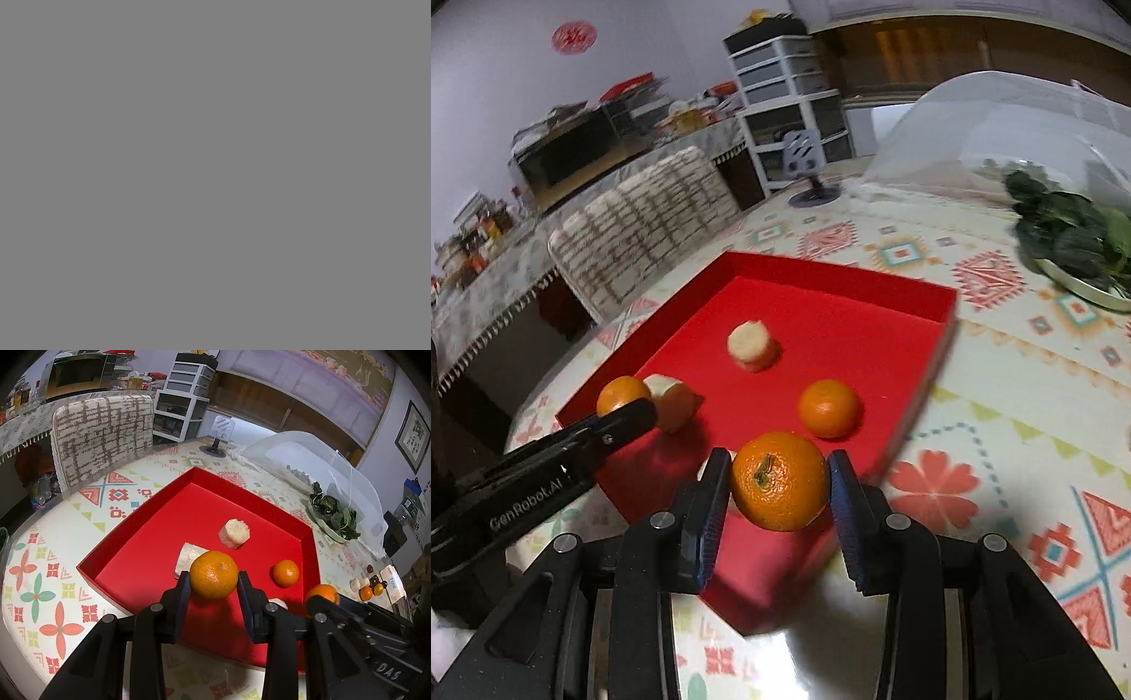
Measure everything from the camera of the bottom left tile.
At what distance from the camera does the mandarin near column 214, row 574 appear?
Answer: 10 cm
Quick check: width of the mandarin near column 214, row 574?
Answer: 3 cm
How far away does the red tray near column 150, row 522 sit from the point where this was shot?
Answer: 19 cm
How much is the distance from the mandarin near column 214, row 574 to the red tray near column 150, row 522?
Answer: 13 cm
